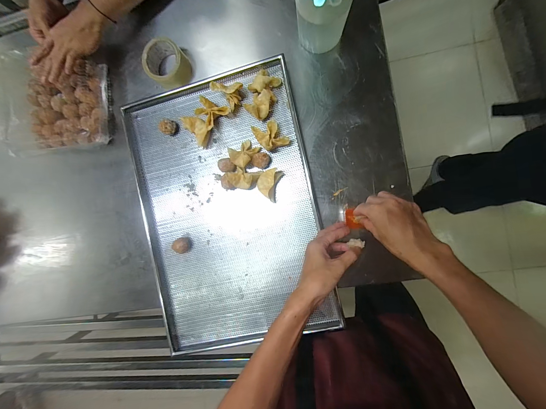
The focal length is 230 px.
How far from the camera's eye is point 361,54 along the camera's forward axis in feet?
1.72

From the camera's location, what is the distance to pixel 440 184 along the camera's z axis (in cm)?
104.7

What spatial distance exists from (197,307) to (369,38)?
0.74m

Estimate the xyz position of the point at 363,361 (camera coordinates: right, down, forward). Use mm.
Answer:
(158, 273, 407)

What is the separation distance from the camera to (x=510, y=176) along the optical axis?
0.80 metres

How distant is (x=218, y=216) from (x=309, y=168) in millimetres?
245

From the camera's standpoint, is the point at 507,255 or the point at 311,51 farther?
the point at 507,255

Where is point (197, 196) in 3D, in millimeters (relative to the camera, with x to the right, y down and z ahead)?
(-183, -19, 571)

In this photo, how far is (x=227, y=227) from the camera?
1.833 feet

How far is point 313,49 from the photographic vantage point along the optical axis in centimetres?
52.1

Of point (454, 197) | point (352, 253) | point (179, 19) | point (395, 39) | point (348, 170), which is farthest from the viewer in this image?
point (395, 39)

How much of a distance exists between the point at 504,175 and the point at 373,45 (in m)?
0.70

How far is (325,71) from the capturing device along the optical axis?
21.14 inches

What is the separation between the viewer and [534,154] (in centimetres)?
71.6

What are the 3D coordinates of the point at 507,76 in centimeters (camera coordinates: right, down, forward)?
(137.3, -75.0, 136.6)

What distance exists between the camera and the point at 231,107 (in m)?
0.53

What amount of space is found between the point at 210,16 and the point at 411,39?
1.71 m

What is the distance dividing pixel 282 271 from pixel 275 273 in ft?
0.05

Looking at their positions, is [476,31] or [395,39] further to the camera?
[395,39]

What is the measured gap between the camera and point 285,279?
21.42 inches

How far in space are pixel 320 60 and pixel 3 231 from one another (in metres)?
0.99

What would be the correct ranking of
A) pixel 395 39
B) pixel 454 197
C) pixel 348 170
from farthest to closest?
pixel 395 39, pixel 454 197, pixel 348 170

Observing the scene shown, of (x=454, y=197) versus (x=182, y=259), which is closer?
(x=182, y=259)
